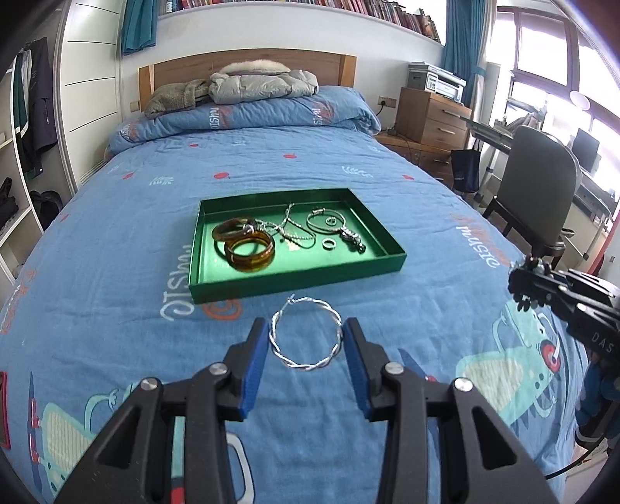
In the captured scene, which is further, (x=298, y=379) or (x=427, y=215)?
(x=427, y=215)

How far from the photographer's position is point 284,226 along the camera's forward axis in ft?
1.341

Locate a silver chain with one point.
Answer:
(291, 233)

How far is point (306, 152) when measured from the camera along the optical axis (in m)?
0.771

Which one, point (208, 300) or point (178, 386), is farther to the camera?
point (208, 300)

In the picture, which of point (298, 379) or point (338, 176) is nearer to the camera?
point (298, 379)

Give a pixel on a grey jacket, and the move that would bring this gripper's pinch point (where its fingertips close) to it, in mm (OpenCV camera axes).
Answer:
(252, 87), offset (-276, -911, 816)

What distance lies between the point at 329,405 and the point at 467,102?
2291 mm

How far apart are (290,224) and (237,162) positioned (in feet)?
1.249

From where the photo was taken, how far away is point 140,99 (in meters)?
1.079

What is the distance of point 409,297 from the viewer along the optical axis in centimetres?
30.8

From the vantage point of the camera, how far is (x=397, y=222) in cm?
45.8

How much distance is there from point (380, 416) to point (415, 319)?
0.246 meters

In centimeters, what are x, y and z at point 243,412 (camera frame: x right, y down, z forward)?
(-2.1, 4.9, 6.4)

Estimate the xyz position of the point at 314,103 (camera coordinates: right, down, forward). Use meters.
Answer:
(0.038, -0.858, 1.093)

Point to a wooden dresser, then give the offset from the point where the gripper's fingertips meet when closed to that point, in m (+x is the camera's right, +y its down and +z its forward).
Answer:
[434,116], offset (0.937, -1.095, 1.196)

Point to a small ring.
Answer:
[328, 243]

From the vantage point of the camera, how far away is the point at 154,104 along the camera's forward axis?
2.748ft

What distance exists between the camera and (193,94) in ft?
2.950

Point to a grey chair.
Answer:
(543, 194)

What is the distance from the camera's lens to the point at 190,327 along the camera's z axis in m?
0.249

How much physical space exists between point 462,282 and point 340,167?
0.492m

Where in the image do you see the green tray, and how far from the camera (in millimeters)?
(295, 285), 298 millimeters
